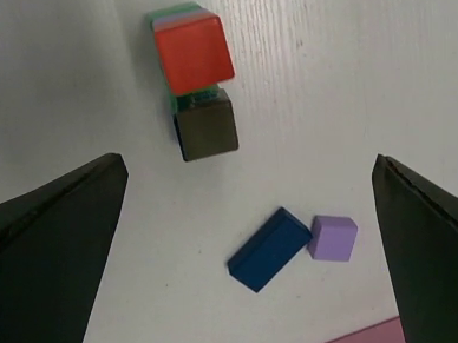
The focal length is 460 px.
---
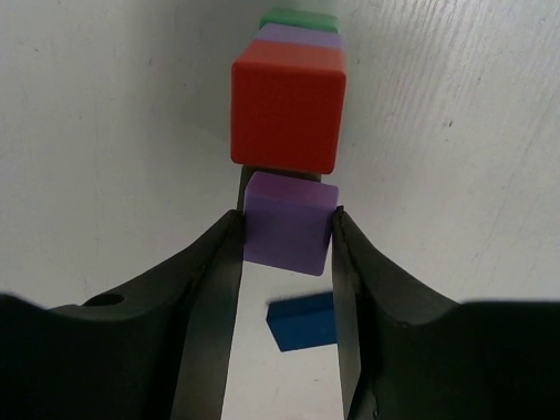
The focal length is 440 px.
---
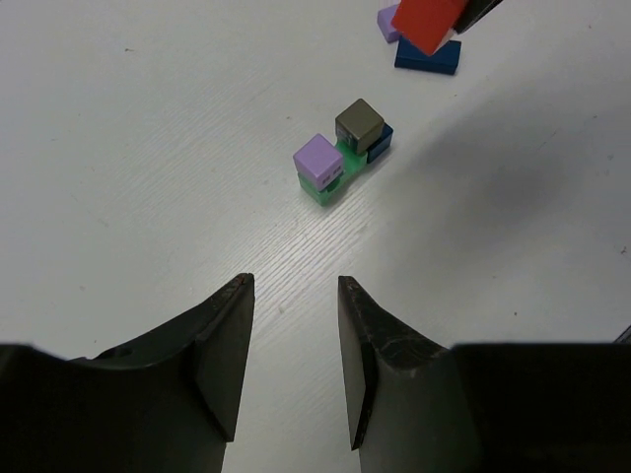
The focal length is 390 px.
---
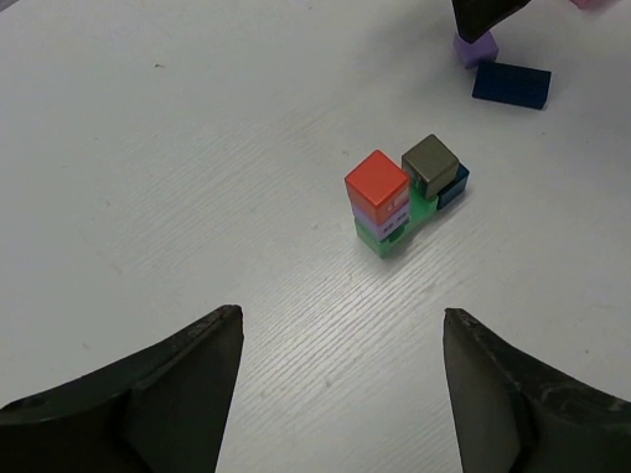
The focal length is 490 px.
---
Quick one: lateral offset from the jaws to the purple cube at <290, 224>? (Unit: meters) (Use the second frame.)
Right 0.001 m
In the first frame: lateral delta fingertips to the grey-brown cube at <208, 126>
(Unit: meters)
Left 0.026 m
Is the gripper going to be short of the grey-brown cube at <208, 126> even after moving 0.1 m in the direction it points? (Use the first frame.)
No
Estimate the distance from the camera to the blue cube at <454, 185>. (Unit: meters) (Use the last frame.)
0.360 m
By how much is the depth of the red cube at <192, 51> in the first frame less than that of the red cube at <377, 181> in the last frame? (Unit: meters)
0.097 m
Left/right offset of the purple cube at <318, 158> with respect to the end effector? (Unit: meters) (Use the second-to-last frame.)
Right 0.012 m
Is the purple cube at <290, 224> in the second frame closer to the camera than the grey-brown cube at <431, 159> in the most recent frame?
Yes
